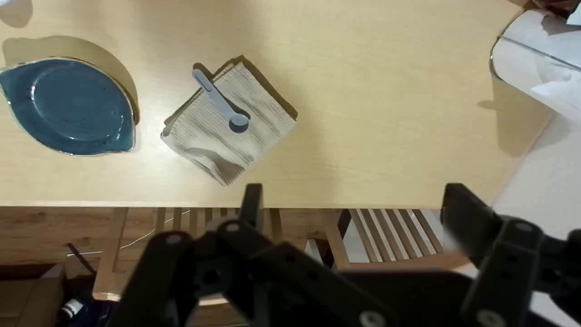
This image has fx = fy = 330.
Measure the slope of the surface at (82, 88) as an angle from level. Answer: 2°
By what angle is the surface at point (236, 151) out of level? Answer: 3°
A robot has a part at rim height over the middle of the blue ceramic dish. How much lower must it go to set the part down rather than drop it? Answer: 0.024 m
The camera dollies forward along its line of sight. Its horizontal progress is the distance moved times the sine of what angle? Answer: 38°
